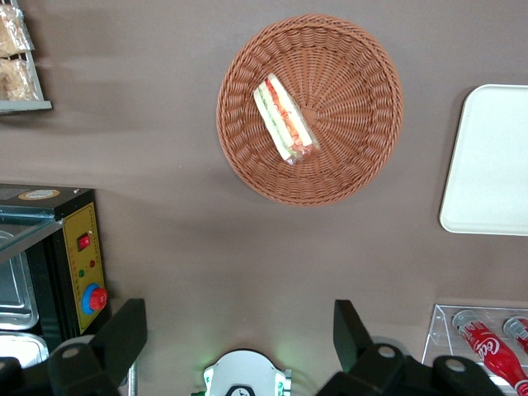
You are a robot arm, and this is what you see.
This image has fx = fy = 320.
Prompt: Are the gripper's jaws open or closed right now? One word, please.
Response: Open

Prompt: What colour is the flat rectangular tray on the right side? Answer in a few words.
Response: Plain white

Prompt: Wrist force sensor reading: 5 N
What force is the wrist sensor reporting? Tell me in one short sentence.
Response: The wrist force sensor reads 5 N.

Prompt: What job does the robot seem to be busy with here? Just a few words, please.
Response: Handling a wrapped sandwich

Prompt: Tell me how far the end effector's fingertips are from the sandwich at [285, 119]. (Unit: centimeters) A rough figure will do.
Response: 35 centimetres

